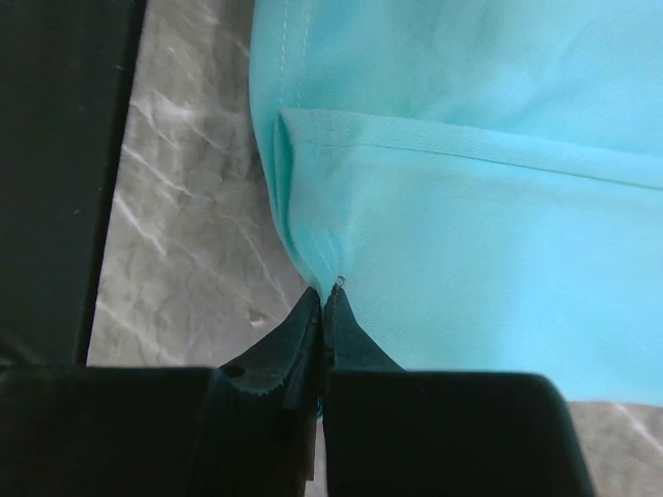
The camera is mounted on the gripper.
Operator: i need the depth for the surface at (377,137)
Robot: It's roughly 0.148 metres from the lens.
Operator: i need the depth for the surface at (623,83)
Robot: It's roughly 0.140 metres from the lens.
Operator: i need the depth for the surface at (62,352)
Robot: It's roughly 0.196 metres from the lens.
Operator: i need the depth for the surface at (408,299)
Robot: It's roughly 0.168 metres from the lens.
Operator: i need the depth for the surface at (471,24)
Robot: It's roughly 0.137 metres from the lens.
